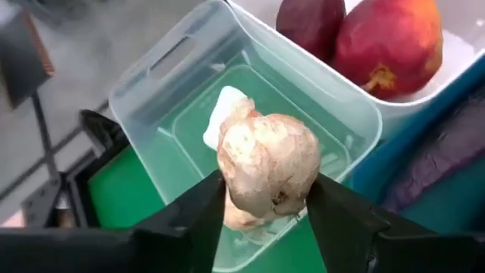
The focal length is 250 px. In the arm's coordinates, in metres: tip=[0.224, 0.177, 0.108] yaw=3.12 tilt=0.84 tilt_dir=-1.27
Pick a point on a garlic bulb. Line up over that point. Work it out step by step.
Garlic bulb: at (267, 171)
Where the gripper would land: (267, 182)
Offset right in the picture: about 0.006 m
Offset up in the picture: about -0.003 m
Picture right, in the arm's axes = (cos(yaw), sin(yaw)) = (cos(3.12), sin(3.12)) = (-1.000, 0.022)
Picture up, in the arm's axes = (-sin(yaw), cos(yaw)) = (-0.022, -1.000)
Move = offset right * picture right + offset up * picture up = 0.006 * (-1.000, 0.022) + (-0.003) * (-0.022, -1.000) = (-0.006, 0.003) m
Goal = tip + move = (0.224, 0.177) + (-0.006, 0.003) = (0.218, 0.180) m
Length of the move = sqrt((-0.006)^2 + 0.003^2) = 0.007 m
Lined up to begin with (within 0.02 m)? 0.007 < 0.02, so yes
